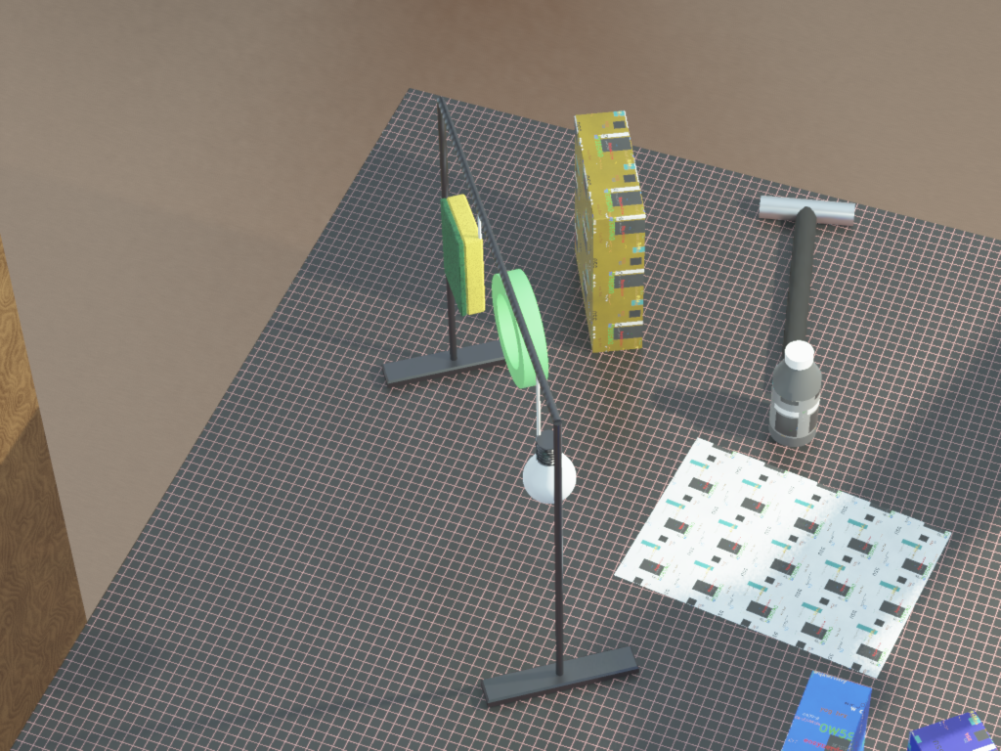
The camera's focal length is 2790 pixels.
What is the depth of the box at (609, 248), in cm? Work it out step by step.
True size ≈ 26.8 cm
Endpoints: (609, 112), (609, 350)
Apparent size = 350 - 112 = 238 px
Distance = focal length × true size / apparent size = 2790 × 26.8 / 238 = 314.2 cm
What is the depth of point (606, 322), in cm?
311.2
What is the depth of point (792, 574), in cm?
293.8
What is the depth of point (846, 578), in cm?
293.3
